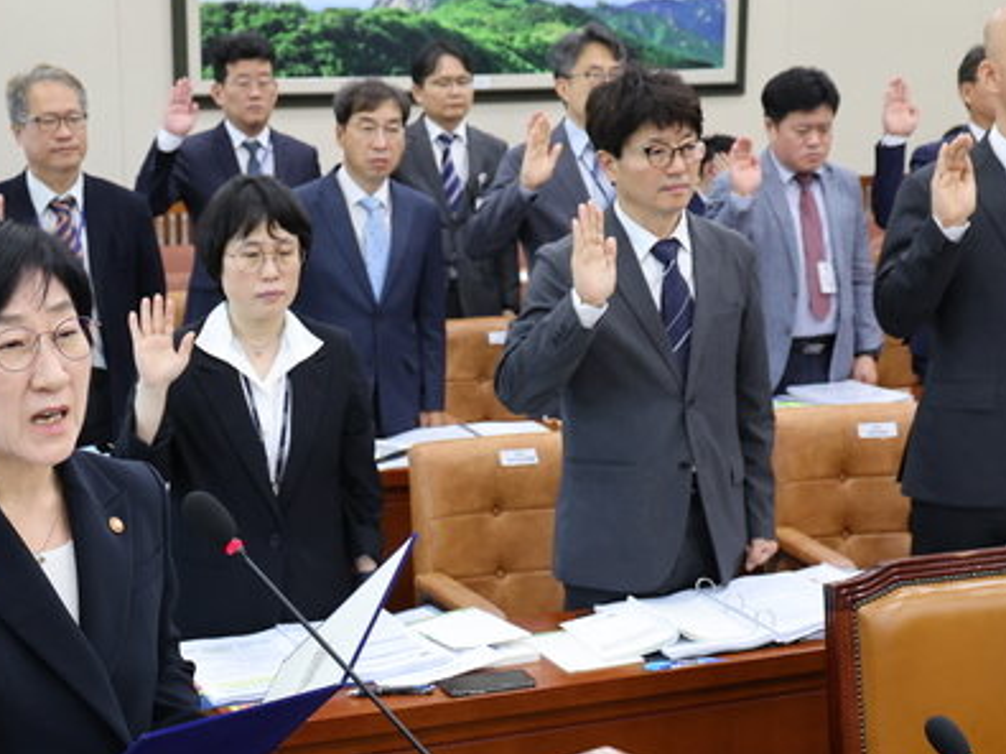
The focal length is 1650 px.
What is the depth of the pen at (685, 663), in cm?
280.6
